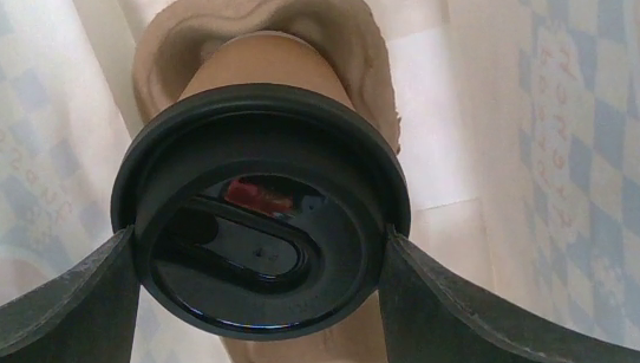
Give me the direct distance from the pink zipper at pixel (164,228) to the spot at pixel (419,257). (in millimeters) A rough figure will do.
not in the image

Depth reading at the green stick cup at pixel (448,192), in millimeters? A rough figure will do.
no green stick cup in view

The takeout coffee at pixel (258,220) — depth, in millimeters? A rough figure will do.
135 mm

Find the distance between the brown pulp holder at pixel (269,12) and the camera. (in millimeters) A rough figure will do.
222 mm

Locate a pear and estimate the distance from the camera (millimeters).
not found

